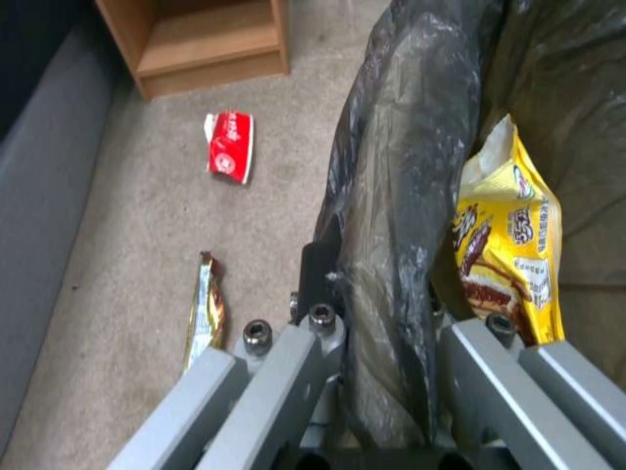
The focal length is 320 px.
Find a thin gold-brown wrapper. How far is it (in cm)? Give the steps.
Position in the image: (207, 308)
Endpoints: (189, 312), (226, 316)
Span in the image = sqrt((226 - 189)^2 + (316 - 312)^2) = 37 px
Real span ≈ 6.6 cm
Depth = focal length * real span / span in the image = 320 * 6.6 / 37 = 57.1 cm
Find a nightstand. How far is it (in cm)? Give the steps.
Position in the image: (208, 45)
Endpoints: (120, 50), (288, 50)
Span in the image = 288 - 120 = 168 px
Real span ≈ 41.7 cm
Depth = focal length * real span / span in the image = 320 * 41.7 / 168 = 79.4 cm
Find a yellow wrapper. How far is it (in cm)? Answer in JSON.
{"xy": [508, 242], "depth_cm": 22.9}
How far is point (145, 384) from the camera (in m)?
0.53
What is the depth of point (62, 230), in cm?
65.3
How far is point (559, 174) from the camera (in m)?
0.23
